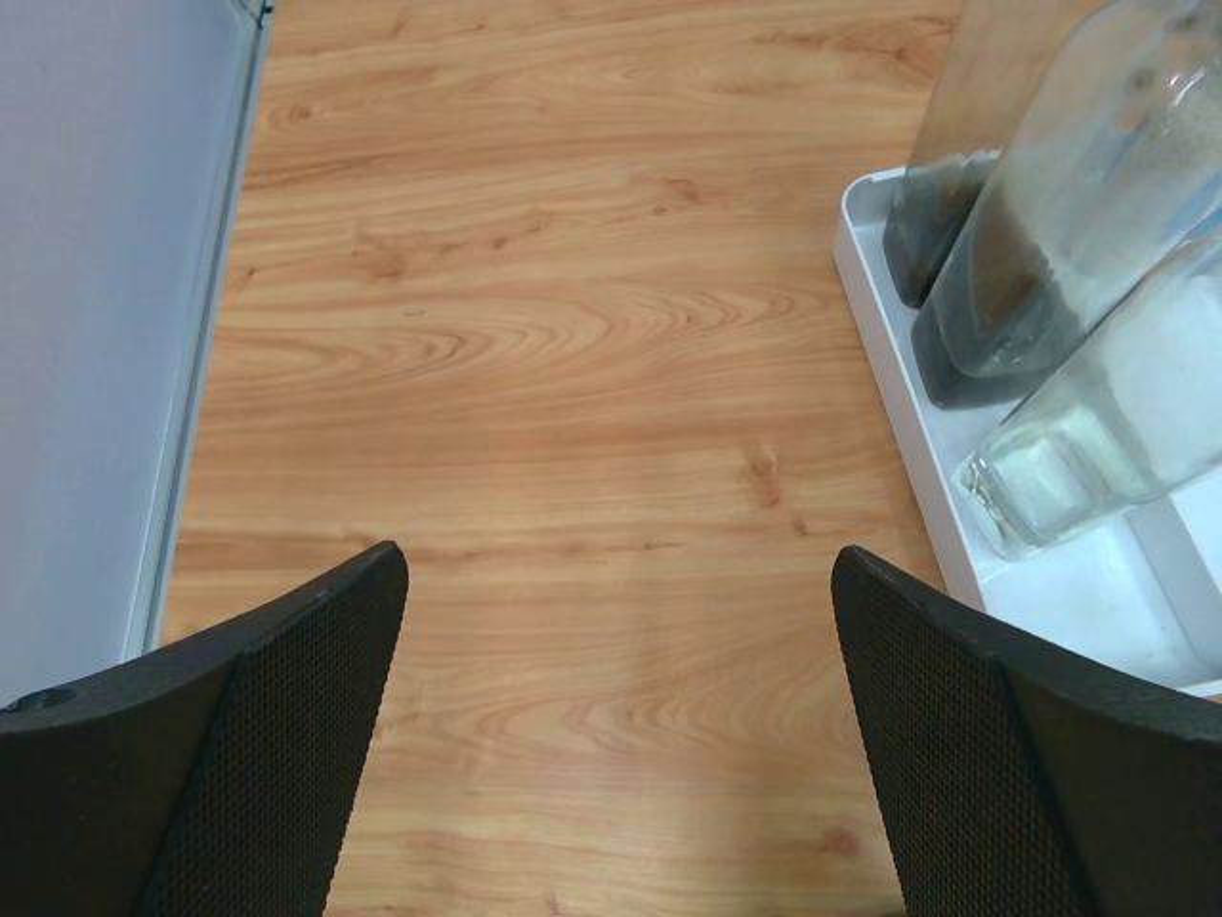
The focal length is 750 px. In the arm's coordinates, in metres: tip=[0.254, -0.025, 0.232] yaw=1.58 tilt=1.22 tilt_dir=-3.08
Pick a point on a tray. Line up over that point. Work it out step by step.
Tray: at (1127, 597)
Spot straight below the gripper: (685, 666)
Offset right in the image: about 0.203 m
Offset up in the image: about 0.028 m
Image right, in the arm's axes = (cos(yaw), sin(yaw)) = (cos(1.58), sin(1.58)) = (-0.009, 1.000)
Image up, in the arm's axes = (-sin(yaw), cos(yaw)) = (-1.000, -0.009)
Move = offset right * image right + offset up * image up = 0.203 * (-0.009, 1.000) + 0.028 * (-1.000, -0.009) = (-0.030, 0.203) m
Goal = tip + move = (0.254, -0.025) + (-0.030, 0.203) = (0.224, 0.178) m
Distance to move = sqrt((-0.030)^2 + 0.203^2) = 0.205 m
Already lined up (within 0.02 m)? 0.205 >= 0.02, so no
